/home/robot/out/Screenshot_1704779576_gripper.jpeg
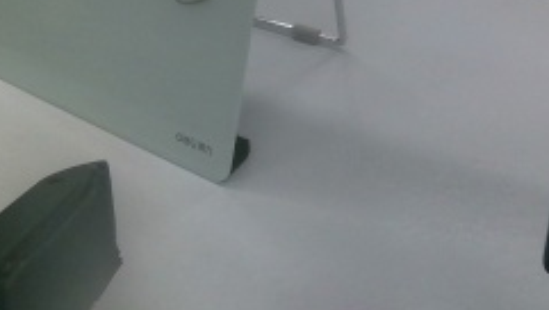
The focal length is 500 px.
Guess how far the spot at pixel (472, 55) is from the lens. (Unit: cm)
30.9cm.
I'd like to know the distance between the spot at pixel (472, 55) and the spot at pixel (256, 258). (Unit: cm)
20.4cm.
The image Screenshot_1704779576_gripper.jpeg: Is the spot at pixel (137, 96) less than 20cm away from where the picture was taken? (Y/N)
N.
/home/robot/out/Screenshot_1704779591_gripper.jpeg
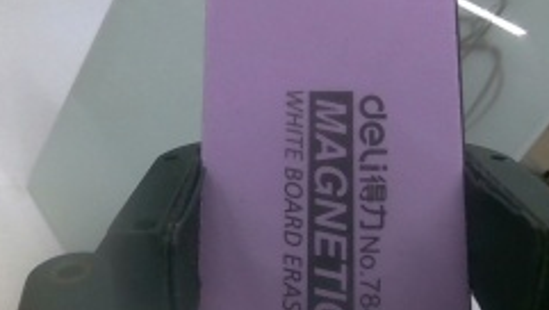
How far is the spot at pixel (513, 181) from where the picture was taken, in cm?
8.1cm.
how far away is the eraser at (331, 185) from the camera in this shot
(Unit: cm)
8.8cm.
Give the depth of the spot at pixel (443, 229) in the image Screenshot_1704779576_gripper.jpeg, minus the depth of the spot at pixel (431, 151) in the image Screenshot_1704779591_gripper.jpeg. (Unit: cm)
11.3cm.
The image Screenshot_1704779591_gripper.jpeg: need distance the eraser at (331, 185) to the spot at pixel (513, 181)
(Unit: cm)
3.0cm.
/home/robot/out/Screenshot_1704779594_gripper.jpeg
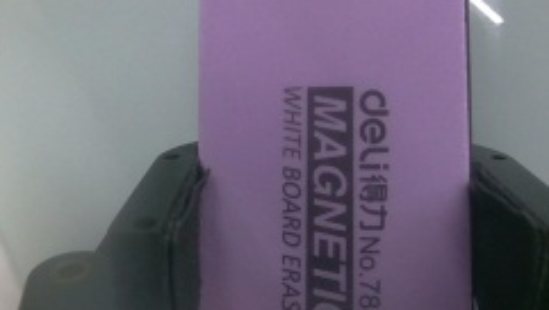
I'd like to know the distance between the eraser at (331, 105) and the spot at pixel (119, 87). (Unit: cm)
9.4cm.
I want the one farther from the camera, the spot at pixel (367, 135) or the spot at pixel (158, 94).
The spot at pixel (158, 94).
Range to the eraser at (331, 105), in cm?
8.8cm.
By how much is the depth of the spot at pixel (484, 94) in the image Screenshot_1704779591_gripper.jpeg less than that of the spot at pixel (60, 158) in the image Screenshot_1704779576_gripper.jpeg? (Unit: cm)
8.6cm.
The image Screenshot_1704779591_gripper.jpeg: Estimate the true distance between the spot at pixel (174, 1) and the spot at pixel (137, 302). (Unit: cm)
20.0cm.
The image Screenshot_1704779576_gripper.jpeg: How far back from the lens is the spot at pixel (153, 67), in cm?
23.0cm.
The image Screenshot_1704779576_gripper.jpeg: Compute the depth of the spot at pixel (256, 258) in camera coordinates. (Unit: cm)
19.2cm.
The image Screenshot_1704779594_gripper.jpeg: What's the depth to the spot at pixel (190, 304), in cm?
8.0cm.
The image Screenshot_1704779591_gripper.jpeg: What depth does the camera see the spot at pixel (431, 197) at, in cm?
8.6cm.
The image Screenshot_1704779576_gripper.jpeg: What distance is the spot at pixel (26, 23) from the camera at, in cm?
27.8cm.
